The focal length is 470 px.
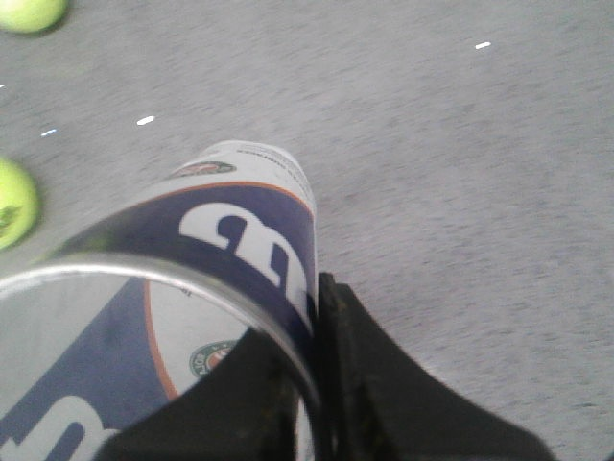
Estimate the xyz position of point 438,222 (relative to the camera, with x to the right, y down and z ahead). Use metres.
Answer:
(0.097, 0.010, 0.350)

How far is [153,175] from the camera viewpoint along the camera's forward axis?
362mm

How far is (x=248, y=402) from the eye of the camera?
6.8cm

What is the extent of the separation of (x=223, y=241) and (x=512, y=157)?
320mm

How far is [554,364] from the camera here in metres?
0.317

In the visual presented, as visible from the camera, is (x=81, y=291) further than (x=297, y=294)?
Yes

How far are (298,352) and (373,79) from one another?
1.095 ft

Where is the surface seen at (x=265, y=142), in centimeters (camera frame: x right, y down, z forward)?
(-3.4, -5.3, 37.1)

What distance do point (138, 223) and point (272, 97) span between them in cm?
29.6

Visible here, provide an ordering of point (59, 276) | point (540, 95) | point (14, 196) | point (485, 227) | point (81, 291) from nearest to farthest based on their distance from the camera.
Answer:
point (59, 276)
point (81, 291)
point (14, 196)
point (485, 227)
point (540, 95)

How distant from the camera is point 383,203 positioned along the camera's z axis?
355mm

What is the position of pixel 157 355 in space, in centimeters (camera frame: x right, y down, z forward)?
(-4.9, 4.7, 15.3)

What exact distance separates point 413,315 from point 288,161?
6.76 inches

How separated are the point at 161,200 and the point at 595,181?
0.350 meters

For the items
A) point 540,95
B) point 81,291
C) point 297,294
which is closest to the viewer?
point 297,294

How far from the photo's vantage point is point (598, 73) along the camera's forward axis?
0.391 meters

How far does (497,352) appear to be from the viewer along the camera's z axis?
320 mm

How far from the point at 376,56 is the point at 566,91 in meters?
0.156

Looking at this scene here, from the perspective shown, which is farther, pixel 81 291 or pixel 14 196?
pixel 14 196

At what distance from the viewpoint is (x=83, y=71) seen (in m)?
0.392

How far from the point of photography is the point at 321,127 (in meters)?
0.376

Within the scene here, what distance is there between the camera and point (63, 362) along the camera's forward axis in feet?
0.434

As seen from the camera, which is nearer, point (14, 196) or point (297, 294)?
point (297, 294)
